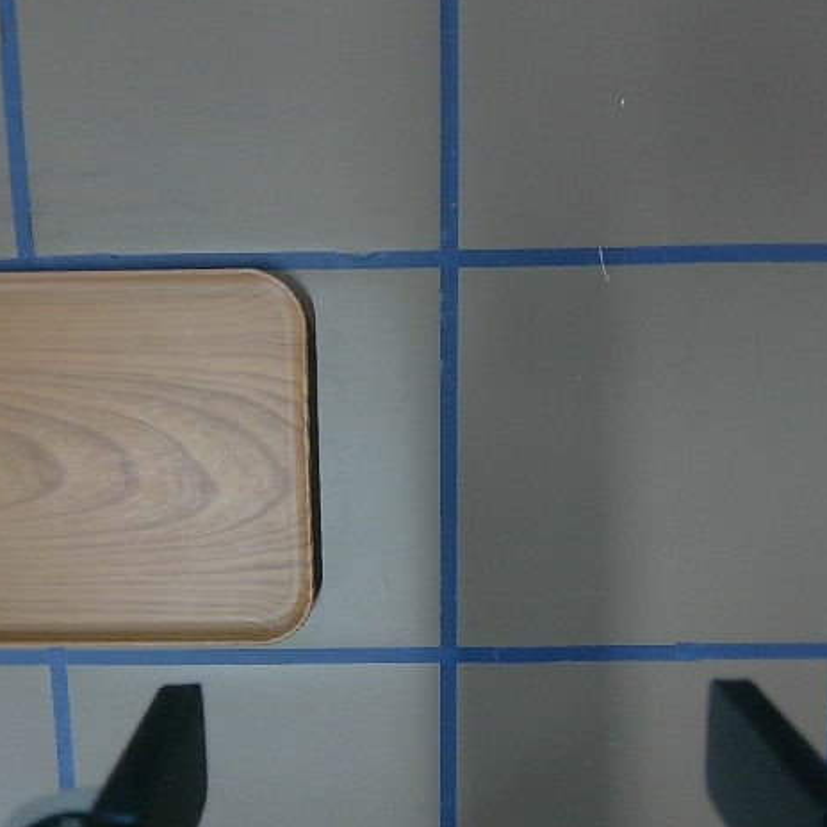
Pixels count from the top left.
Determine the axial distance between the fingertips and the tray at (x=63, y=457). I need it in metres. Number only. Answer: 0.334
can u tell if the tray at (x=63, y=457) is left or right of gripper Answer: left
